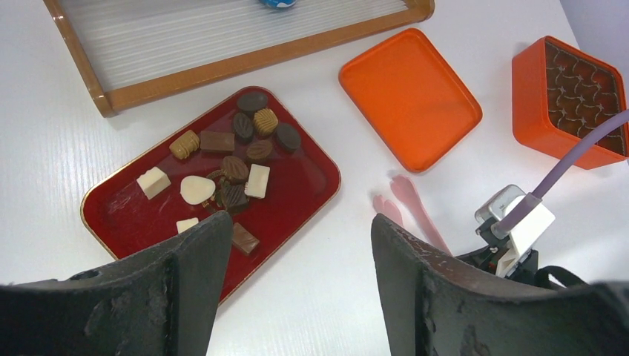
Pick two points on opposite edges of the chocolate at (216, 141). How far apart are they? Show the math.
Actual span ≈ 3.6 cm
Endpoints: (200, 141), (234, 141)
Span in pixels = 234 - 200 = 34 px
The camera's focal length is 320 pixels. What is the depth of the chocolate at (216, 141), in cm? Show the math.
Distance = focal length * actual span / span in pixels = 320 * 3.6 / 34 = 33.9 cm
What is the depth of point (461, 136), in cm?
48.4
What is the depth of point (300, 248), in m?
0.370
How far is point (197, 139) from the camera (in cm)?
34.8
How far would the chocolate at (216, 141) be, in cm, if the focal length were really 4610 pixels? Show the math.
Distance = focal length * actual span / span in pixels = 4610 * 3.6 / 34 = 488.1 cm
